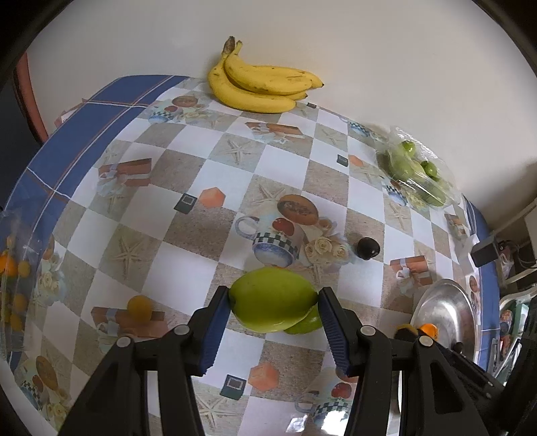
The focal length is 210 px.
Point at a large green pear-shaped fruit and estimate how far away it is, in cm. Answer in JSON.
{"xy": [269, 298], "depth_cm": 10.3}
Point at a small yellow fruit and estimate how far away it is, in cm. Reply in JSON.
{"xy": [138, 306], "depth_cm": 15.0}
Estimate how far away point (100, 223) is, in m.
0.186
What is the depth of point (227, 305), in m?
0.109
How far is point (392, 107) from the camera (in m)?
0.324
